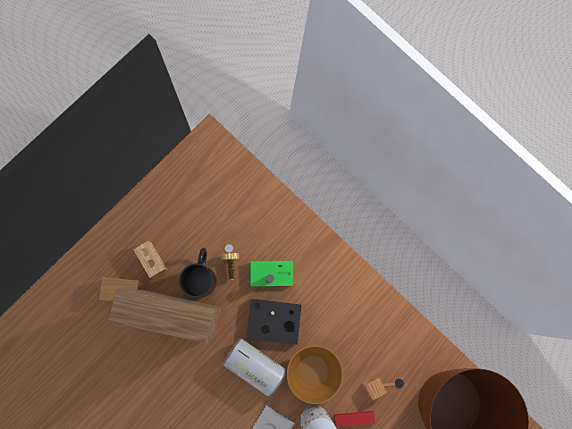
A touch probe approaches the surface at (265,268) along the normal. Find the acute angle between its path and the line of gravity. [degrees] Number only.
0

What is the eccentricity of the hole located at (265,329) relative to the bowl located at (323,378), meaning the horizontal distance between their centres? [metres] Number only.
0.137

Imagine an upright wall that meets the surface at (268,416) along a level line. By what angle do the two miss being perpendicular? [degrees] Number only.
0

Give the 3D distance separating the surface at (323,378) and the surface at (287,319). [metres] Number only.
0.150

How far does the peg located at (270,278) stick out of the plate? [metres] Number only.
0.051

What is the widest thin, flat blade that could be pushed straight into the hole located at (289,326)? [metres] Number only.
0.025

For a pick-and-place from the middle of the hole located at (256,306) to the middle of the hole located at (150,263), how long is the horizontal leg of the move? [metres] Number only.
0.243

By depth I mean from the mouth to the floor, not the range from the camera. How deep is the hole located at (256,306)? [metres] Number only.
0.005

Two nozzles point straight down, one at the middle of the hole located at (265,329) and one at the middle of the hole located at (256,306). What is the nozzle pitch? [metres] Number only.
0.053

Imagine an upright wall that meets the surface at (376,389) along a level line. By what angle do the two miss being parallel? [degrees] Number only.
90

